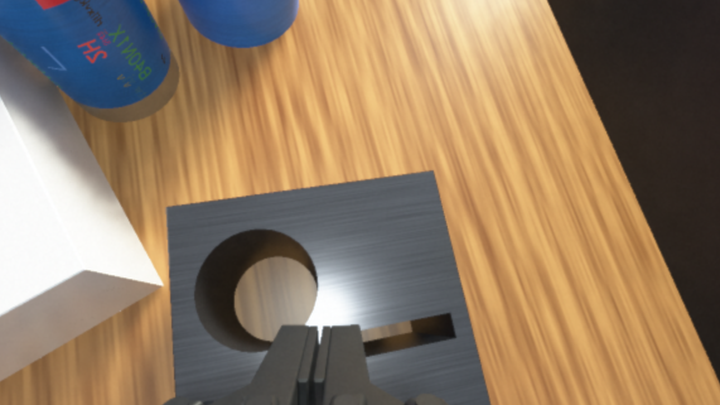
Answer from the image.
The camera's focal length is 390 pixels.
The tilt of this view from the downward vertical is 17 degrees.
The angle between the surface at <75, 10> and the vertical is 0 degrees.
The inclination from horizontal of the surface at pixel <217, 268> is 90 degrees.
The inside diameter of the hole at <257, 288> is 4 cm.
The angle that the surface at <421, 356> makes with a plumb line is 90 degrees.
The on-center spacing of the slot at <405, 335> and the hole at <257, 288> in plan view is 5 cm.
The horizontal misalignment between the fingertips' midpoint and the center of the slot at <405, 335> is 3 cm.
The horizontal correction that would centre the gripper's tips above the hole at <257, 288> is 3 cm.
